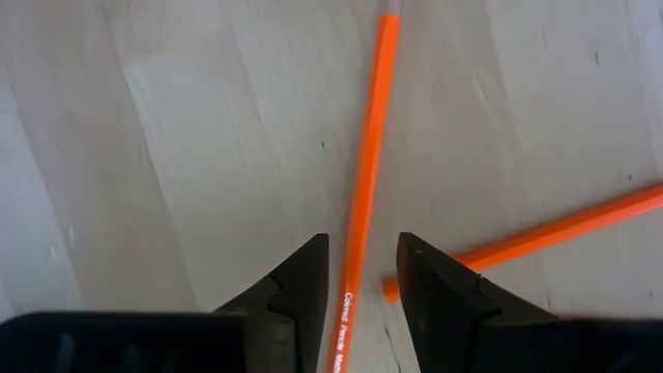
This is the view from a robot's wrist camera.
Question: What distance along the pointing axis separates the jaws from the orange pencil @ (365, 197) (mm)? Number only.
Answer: 22

